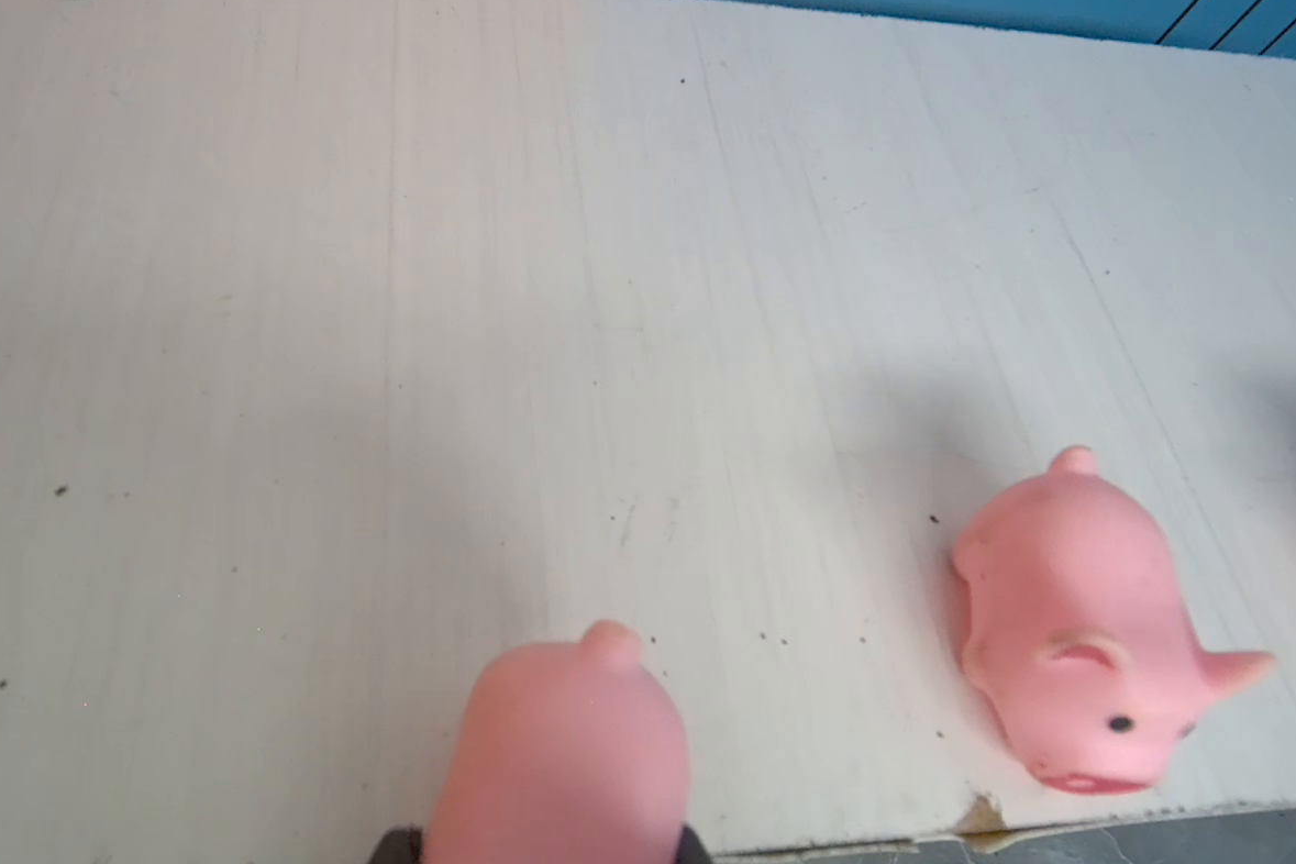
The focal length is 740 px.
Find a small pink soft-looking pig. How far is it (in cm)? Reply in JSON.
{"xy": [1088, 663], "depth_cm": 10.9}
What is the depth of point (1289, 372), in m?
0.18
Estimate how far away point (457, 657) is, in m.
0.12
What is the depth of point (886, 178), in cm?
18.5
